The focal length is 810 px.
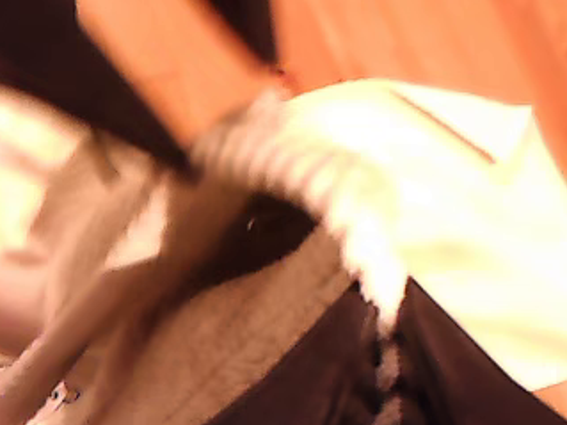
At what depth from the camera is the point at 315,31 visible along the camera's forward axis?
49.4 centimetres

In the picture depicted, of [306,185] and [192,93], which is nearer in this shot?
[306,185]

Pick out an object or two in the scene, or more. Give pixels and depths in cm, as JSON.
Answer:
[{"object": "towel", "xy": [327, 184], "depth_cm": 14.1}]

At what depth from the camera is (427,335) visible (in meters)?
0.108

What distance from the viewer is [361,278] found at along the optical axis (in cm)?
12.2

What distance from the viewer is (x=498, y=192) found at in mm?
503

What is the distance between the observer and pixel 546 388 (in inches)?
18.85

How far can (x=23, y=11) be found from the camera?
0.133m

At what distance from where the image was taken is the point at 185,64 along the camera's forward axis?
457mm

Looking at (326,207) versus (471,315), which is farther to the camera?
(471,315)

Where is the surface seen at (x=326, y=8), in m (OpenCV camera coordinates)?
(0.026, -0.129, 0.501)

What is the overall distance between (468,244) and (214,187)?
339mm

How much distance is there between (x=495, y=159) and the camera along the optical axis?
0.503 meters

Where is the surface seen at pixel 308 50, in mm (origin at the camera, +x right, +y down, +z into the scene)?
(15, -99, 488)

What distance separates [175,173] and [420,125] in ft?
1.090

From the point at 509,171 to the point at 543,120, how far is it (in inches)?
2.26

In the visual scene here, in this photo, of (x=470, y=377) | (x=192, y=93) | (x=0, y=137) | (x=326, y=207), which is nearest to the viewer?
(x=470, y=377)

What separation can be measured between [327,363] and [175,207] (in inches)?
3.45
